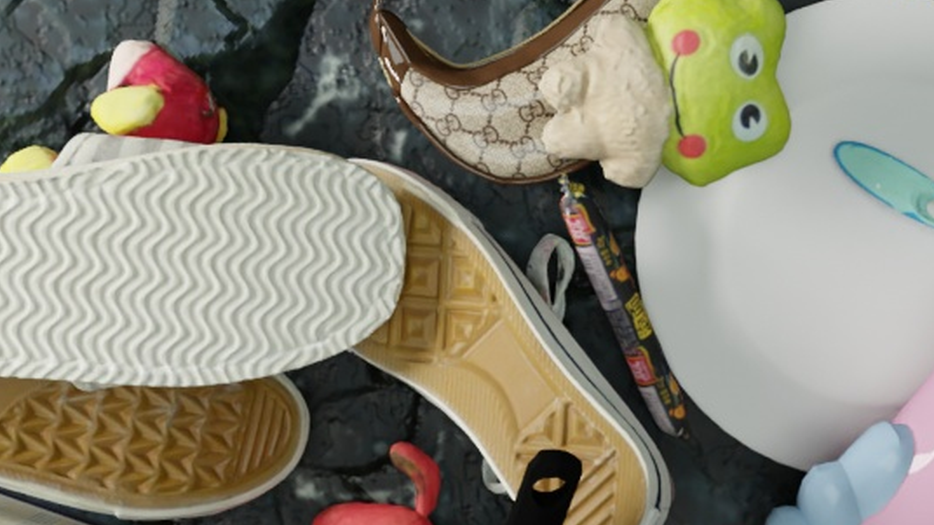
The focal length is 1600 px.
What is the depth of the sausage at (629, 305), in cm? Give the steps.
Edges: (564, 175), (682, 437)
True size ≈ 13.8 cm
Apparent size = √((682 - 564)² + (437 - 175)²) = 287 px
Depth = focal length · true size / apparent size = 1600 · 13.8 / 287 = 76.9 cm
